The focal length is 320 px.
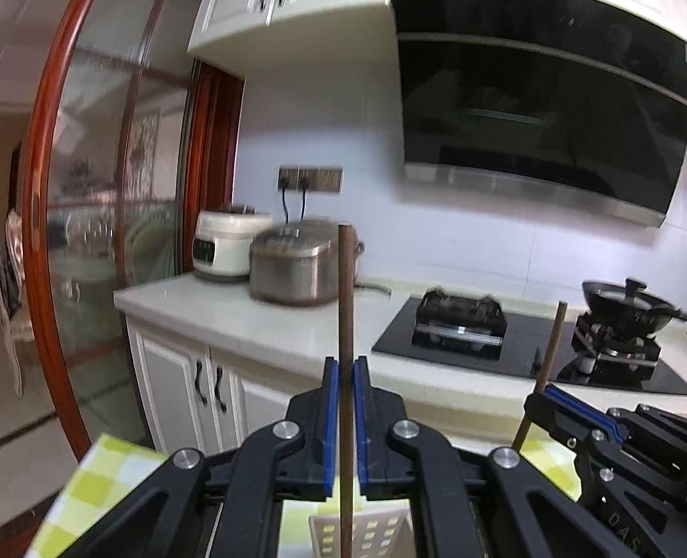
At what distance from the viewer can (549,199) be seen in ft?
2.648

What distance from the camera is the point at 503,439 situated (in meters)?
0.483

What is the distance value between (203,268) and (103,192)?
461 mm

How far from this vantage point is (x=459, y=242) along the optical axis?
1.007m

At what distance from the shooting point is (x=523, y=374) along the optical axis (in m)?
0.515

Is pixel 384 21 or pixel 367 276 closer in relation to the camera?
pixel 384 21

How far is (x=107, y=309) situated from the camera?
3.033 ft

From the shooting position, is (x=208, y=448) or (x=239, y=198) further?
(x=239, y=198)

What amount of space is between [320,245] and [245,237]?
0.968 feet

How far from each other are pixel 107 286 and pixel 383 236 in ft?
3.272

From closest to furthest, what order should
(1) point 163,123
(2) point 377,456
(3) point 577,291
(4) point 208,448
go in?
1. (2) point 377,456
2. (4) point 208,448
3. (3) point 577,291
4. (1) point 163,123

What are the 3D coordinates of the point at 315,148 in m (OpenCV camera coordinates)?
(-0.104, -0.484, 1.127)

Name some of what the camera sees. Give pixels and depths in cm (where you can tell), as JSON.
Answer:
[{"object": "white slotted utensil basket", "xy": [374, 540], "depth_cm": 20.0}, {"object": "red-framed glass door", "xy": [102, 205]}, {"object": "white kitchen counter", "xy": [264, 321], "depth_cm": 72.4}, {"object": "brown wooden chopstick", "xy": [345, 340]}, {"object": "black gas hob", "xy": [508, 342], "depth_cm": 67.0}]

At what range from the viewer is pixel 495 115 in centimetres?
71.6

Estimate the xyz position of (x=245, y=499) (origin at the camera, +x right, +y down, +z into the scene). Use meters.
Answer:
(-0.019, 0.043, 0.051)

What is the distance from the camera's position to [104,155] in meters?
0.802

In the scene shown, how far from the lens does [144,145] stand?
0.960 metres

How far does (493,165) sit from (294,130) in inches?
29.15
